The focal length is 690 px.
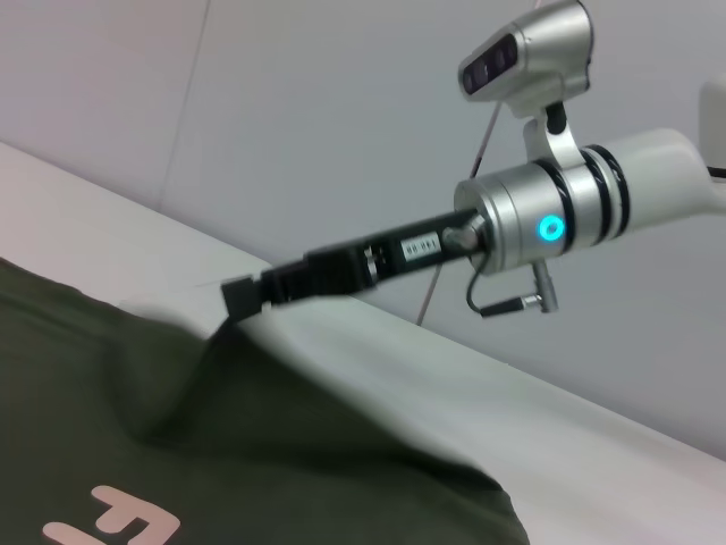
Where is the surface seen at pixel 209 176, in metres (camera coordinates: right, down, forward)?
(-0.188, -0.129, 0.888)

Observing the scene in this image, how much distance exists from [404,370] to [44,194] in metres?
0.479

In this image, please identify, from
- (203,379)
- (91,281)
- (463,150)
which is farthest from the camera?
(463,150)

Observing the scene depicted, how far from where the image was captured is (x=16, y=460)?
1.117 feet

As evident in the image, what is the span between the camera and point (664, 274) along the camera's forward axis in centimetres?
71.8

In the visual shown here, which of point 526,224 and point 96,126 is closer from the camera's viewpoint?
point 526,224

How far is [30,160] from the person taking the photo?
0.949 metres

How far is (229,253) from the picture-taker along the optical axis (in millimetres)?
830

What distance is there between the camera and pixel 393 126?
2.614 ft

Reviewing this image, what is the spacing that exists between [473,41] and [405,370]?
1.211 ft

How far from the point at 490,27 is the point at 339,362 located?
402 mm

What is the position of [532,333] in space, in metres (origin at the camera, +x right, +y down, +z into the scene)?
(0.197, 0.063, 0.772)

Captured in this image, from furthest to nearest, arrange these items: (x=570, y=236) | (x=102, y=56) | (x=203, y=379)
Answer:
(x=102, y=56) > (x=203, y=379) > (x=570, y=236)

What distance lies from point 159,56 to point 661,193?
68.7 cm

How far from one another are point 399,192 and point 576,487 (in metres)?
0.399

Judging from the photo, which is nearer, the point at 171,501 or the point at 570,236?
the point at 171,501

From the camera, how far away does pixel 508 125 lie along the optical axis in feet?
2.467

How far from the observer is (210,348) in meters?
0.509

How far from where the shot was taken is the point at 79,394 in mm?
416

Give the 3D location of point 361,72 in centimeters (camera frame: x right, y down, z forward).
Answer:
(0.6, -23.7, 80.1)

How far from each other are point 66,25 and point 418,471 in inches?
31.27

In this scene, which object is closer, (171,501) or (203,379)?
(171,501)

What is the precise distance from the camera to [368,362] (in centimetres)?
62.9
